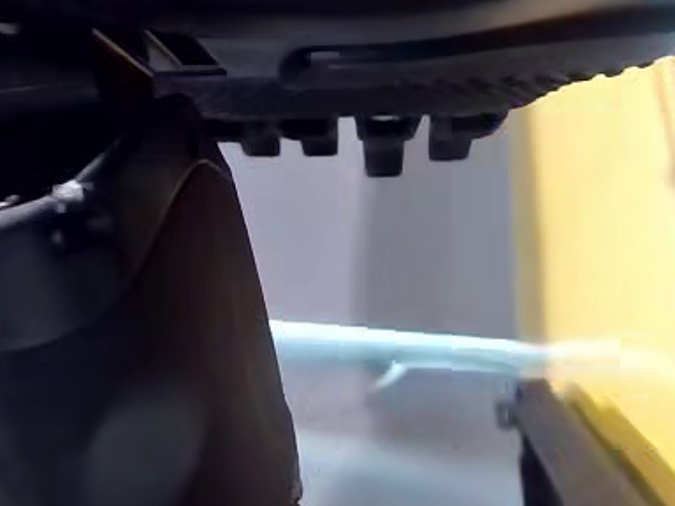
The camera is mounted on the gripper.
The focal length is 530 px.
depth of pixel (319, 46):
0.07 m
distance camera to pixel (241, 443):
0.07 m
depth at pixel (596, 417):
0.14 m
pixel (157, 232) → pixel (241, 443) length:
0.03 m
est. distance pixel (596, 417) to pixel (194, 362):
0.12 m
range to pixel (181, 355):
0.06 m
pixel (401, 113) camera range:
0.08 m
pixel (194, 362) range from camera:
0.06 m
